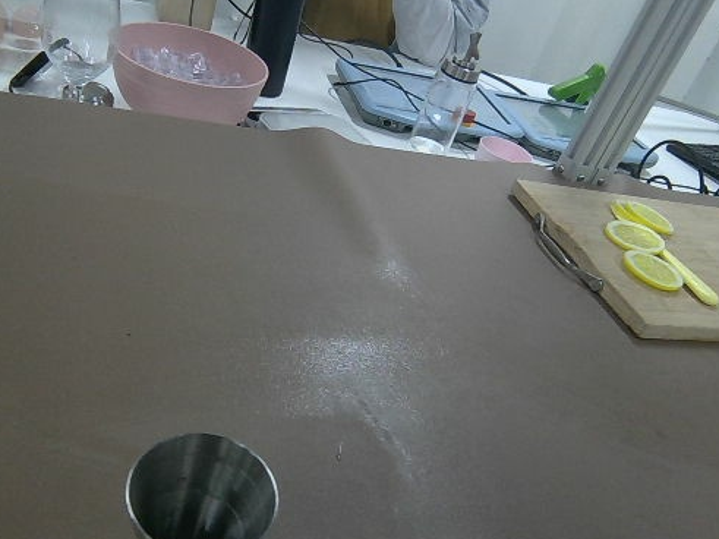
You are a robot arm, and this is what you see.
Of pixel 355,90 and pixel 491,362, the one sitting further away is pixel 355,90.
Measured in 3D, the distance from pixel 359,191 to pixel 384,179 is 50 mm.
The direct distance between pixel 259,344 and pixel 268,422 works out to 65 mm.
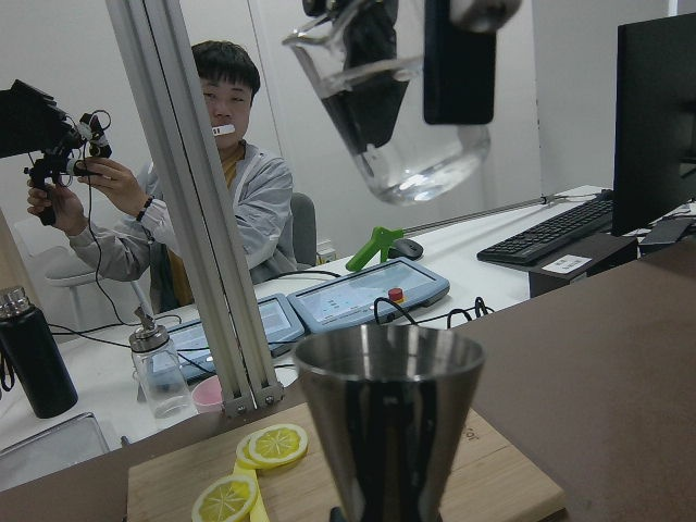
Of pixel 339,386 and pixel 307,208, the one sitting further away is pixel 307,208.
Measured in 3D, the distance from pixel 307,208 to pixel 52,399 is 971 mm.
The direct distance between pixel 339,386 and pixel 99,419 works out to 864 mm.
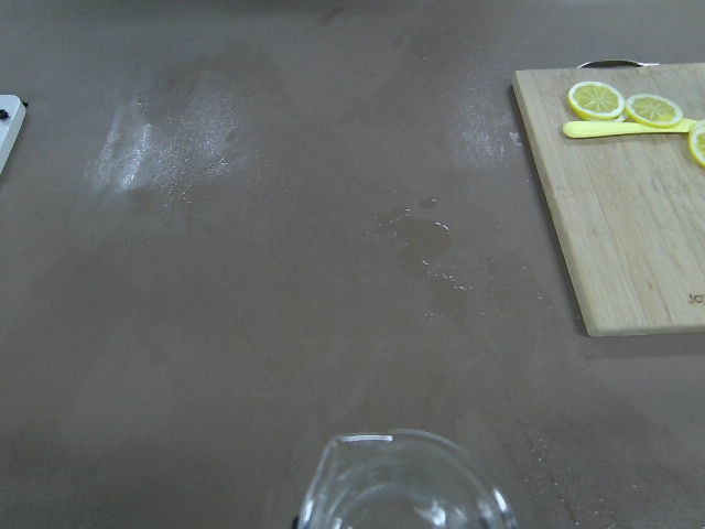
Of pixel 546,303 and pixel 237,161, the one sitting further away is pixel 237,161.
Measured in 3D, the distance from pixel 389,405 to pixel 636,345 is 214 mm.
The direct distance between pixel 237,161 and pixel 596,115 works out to 384 mm.
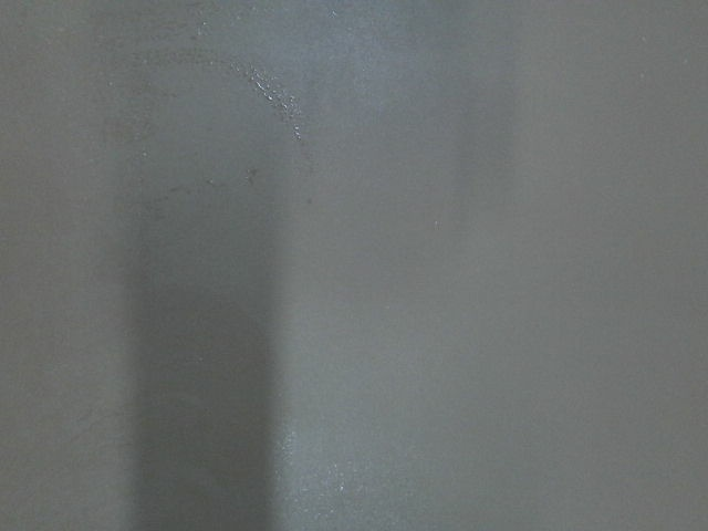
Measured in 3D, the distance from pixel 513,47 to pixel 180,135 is 224 mm.
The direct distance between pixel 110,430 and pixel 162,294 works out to 96 mm.
